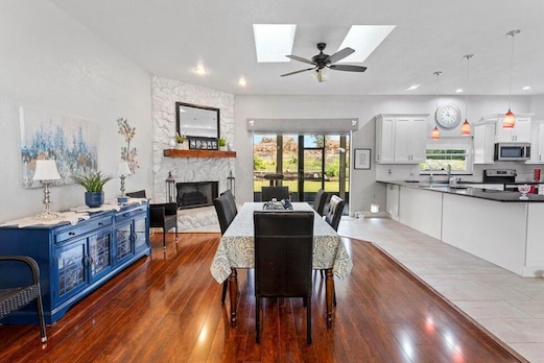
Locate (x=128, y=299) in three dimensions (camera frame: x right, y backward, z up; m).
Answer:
(-1.43, -2.76, -1.18)

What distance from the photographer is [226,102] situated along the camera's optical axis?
20.4 ft

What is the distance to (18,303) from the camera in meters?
1.89

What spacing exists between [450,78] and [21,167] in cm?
664

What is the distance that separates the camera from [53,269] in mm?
2300

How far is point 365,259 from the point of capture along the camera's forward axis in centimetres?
383

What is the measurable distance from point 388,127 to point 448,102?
1.69 meters

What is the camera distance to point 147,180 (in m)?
5.15

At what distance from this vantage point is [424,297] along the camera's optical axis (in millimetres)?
2723

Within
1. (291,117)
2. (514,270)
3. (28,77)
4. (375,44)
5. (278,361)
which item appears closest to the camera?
(278,361)

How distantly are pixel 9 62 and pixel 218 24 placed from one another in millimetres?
2036

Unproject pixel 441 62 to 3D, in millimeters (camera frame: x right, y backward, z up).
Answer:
(2763, -4348, 1955)

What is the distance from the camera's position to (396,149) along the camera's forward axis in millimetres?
6220

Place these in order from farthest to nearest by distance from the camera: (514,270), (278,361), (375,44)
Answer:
(375,44), (514,270), (278,361)

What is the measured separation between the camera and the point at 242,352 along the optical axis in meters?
1.98

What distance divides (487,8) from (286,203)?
303 cm

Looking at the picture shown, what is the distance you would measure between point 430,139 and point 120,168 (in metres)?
6.51

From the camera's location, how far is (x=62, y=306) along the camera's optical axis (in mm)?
2406

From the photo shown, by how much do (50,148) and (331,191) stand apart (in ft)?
18.1

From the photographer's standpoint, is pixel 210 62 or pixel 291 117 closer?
pixel 210 62

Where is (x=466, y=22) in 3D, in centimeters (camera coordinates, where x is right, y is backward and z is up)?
(228, -311, 187)

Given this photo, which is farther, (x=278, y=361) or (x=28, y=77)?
(x=28, y=77)

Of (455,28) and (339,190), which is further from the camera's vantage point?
(339,190)
